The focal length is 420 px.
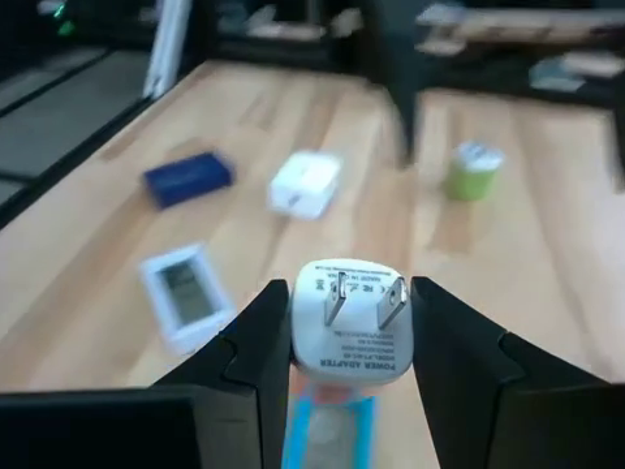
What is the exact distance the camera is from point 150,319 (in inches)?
9.41

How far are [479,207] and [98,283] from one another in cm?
27.4

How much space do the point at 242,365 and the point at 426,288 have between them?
4.9cm

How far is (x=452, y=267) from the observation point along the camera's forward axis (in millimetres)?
277

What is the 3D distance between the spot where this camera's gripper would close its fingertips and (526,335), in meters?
0.175

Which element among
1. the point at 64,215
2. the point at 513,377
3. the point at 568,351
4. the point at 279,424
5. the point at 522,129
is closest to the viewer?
the point at 513,377

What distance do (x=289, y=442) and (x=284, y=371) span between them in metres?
0.117

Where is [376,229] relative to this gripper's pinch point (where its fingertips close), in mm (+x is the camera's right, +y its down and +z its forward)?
(34, -21, 194)

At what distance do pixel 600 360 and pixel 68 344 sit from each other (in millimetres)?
288

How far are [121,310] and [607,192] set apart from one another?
38.1 cm

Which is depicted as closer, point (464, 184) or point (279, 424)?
point (279, 424)

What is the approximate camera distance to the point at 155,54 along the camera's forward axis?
0.460 meters

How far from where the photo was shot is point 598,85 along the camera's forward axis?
0.470 meters

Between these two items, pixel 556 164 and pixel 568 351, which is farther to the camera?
pixel 556 164

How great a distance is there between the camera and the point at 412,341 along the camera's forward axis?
9.9cm

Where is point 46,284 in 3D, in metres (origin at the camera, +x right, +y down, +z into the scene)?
(-0.161, 0.030, 0.256)

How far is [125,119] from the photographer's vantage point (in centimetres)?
41.3

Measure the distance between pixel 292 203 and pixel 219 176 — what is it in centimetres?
6.4

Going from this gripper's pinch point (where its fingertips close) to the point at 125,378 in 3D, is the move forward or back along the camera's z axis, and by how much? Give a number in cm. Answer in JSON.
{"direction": "forward", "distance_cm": 10.4}

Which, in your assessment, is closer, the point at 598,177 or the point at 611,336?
the point at 611,336

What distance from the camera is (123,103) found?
18.05 inches

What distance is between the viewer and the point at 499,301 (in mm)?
256

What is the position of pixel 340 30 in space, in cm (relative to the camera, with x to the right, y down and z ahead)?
(1.4, -9.9, 20.3)

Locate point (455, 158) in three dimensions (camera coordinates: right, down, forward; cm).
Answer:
(11.1, -5.9, 32.7)

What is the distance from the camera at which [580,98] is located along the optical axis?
1.527 ft

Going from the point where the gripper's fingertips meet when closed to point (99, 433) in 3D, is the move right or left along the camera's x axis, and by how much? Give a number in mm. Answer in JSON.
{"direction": "left", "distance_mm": 30}

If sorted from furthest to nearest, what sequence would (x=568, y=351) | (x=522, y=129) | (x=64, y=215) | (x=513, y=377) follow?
(x=522, y=129) > (x=64, y=215) > (x=568, y=351) > (x=513, y=377)
